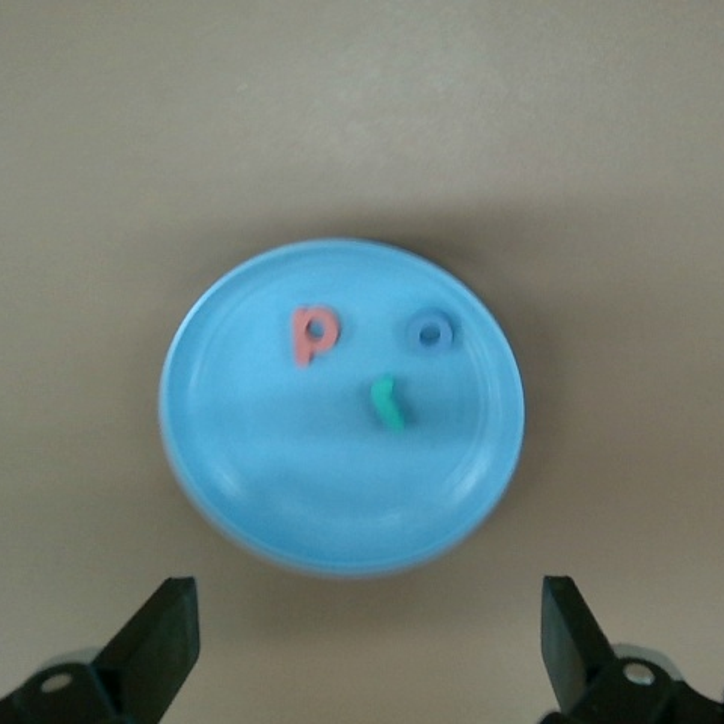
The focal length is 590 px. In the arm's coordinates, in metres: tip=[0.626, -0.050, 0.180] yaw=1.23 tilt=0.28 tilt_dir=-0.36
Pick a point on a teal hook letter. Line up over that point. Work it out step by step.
Teal hook letter: at (389, 404)
Where the gripper would land: (391, 366)
Error right in the image ≈ -0.001 m
Error up in the image ≈ -0.022 m
Image right, in the arm's axes = (cos(yaw), sin(yaw)) = (cos(1.23), sin(1.23)) = (0.334, 0.942)
Image up, in the arm's axes = (-sin(yaw), cos(yaw)) = (-0.942, 0.334)
Move = error right × image right + error up × image up = -0.001 × (0.334, 0.942) + (-0.022) × (-0.942, 0.334) = (0.020, -0.008) m
Target = tip + move = (0.626, -0.050) + (0.020, -0.008) = (0.646, -0.058) m
Distance to move = √(0.020² + (-0.008)²) = 0.022 m
Lined up already (within 0.02 m)? 0.022 ≥ 0.02, so no
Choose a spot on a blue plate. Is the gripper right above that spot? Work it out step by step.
Blue plate: at (284, 468)
Where the gripper would land: (391, 366)
Error right in the image ≈ -0.066 m
Error up in the image ≈ -0.063 m
Image right, in the arm's axes = (cos(yaw), sin(yaw)) = (cos(1.23), sin(1.23)) = (0.334, 0.942)
Image up, in the arm's axes = (-sin(yaw), cos(yaw)) = (-0.942, 0.334)
Move = error right × image right + error up × image up = -0.066 × (0.334, 0.942) + (-0.063) × (-0.942, 0.334) = (0.037, -0.083) m
Target = tip + move = (0.626, -0.050) + (0.037, -0.083) = (0.663, -0.133) m
Distance to move = √(0.037² + (-0.083)²) = 0.091 m
Lined up (within 0.02 m)? 0.091 ≥ 0.02, so no
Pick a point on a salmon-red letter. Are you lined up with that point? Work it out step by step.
Salmon-red letter: at (312, 337)
Where the gripper would land: (391, 366)
Error right in the image ≈ -0.042 m
Error up in the image ≈ 0.018 m
Image right, in the arm's axes = (cos(yaw), sin(yaw)) = (cos(1.23), sin(1.23)) = (0.334, 0.942)
Image up, in the arm's axes = (-sin(yaw), cos(yaw)) = (-0.942, 0.334)
Move = error right × image right + error up × image up = -0.042 × (0.334, 0.942) + 0.018 × (-0.942, 0.334) = (-0.031, -0.034) m
Target = tip + move = (0.626, -0.050) + (-0.031, -0.034) = (0.595, -0.084) m
Distance to move = √((-0.031)² + (-0.034)²) = 0.046 m
Lined up (within 0.02 m)? 0.046 ≥ 0.02, so no
